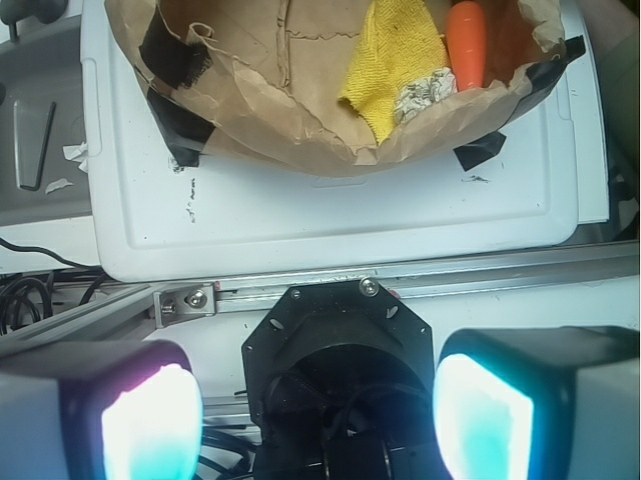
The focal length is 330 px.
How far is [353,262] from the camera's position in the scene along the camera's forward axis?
29.2 centimetres

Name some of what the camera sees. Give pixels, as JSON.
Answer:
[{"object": "white board", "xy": [332, 215]}, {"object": "metal rail", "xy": [401, 285]}, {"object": "yellow cloth", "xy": [392, 61]}]

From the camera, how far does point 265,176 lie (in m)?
0.294

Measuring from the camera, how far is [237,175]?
29.5 cm

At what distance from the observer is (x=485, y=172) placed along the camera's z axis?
29.2 centimetres
